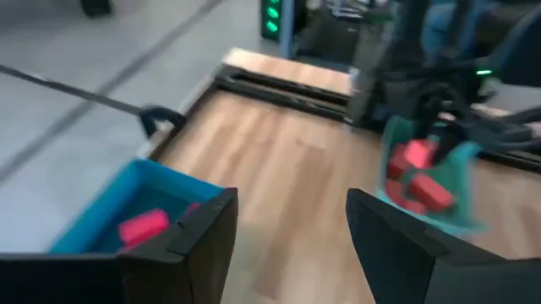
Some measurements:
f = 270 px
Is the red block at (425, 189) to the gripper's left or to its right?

Right, judging by the image.

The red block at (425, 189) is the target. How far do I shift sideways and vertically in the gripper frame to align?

Go 0.237 m right and 0.149 m down.

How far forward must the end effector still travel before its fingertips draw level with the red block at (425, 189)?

About 0.299 m, forward only.

